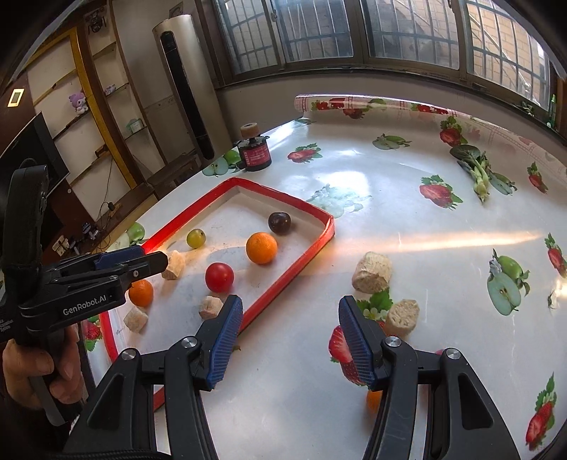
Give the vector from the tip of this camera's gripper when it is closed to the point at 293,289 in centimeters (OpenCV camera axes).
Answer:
(0.4, 1.0, 9.1)

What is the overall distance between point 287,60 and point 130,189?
1.81 meters

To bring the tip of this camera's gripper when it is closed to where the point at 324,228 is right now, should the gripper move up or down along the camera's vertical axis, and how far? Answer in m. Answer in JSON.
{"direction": "up", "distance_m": 0.055}

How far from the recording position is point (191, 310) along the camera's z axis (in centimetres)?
22.1

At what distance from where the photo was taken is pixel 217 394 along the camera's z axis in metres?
0.16

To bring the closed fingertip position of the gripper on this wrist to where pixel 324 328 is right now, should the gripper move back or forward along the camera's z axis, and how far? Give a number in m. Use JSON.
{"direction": "forward", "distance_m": 0.057}

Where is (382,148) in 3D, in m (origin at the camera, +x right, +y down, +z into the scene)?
(0.193, -0.198, 0.391)

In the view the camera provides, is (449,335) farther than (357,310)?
Yes

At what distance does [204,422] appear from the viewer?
0.04 m

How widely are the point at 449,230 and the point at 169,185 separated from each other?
181.1 centimetres

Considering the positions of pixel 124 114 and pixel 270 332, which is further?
pixel 124 114

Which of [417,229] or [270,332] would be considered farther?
[417,229]

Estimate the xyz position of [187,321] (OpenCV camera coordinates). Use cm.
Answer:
(-11.2, 8.6, 21.1)

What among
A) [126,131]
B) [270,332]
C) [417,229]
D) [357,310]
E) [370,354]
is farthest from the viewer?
[126,131]

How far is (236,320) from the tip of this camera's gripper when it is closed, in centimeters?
3.7

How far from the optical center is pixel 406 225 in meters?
0.24

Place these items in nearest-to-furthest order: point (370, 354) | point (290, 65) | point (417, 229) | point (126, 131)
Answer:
point (370, 354)
point (417, 229)
point (290, 65)
point (126, 131)

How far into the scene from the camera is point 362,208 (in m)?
0.28

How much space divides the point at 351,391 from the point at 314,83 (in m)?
1.57

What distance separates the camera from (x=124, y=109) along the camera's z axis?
122.4 centimetres

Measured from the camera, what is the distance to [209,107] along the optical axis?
5.141ft

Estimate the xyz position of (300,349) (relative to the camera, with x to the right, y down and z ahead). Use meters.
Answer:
(0.010, 0.093, 0.177)

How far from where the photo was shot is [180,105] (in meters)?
1.45

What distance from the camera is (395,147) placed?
0.39m

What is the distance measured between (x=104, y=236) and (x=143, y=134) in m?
0.96

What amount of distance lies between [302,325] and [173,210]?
1.045ft

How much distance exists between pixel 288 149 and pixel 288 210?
0.23 m
